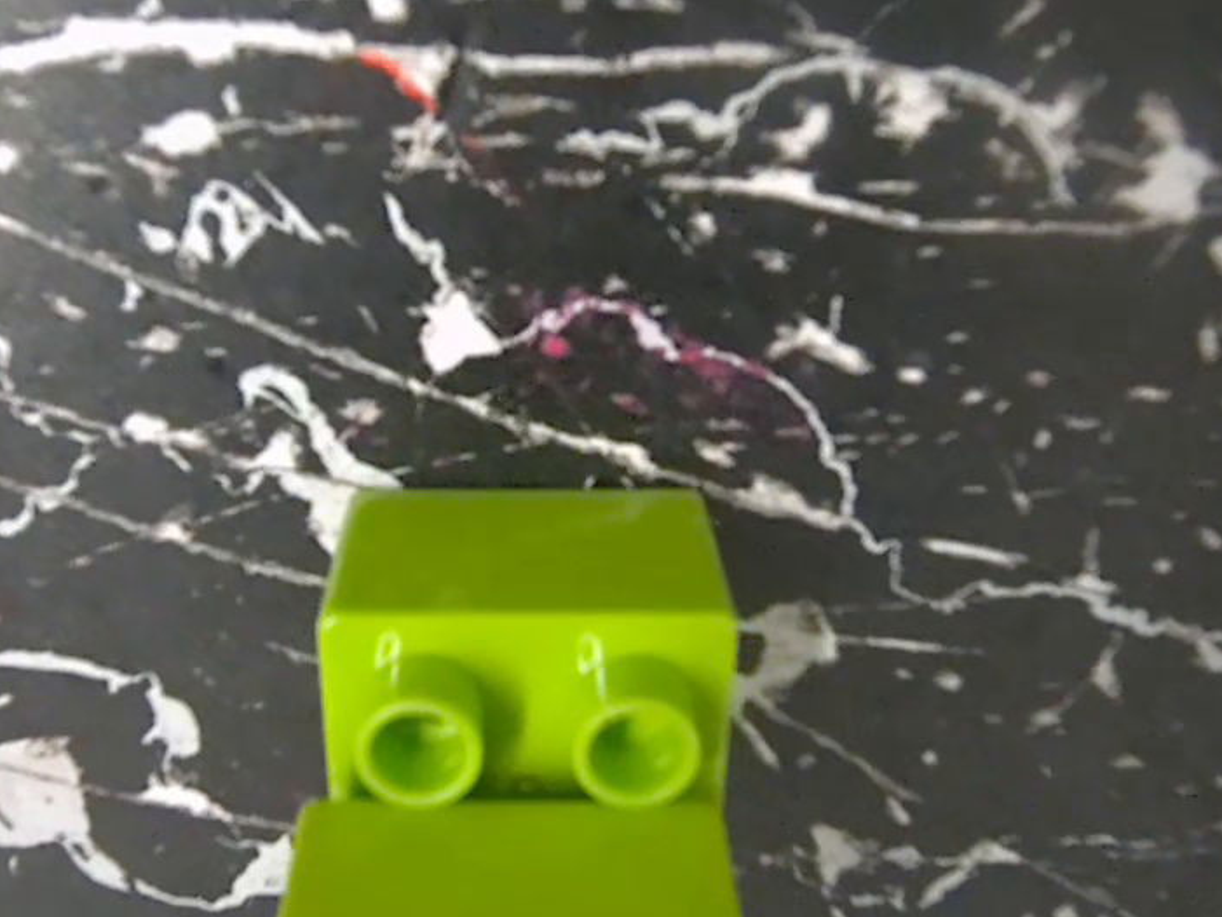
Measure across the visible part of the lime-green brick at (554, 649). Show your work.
Physical size ~ 2.9 cm
Endpoints: (318, 649), (734, 649)
Size in pixels = 734 - 318 = 416 px
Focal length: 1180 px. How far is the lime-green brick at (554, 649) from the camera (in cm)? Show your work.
Distance from the camera = focal length * physical size / size in pixels = 1180 * 2.9 / 416 = 8.2 cm
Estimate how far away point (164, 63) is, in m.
0.09
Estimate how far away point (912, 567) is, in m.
0.11
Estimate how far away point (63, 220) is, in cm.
9.6
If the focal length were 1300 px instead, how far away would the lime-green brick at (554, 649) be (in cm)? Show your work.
Distance from the camera = focal length * physical size / size in pixels = 1300 * 2.9 / 416 = 9.1 cm
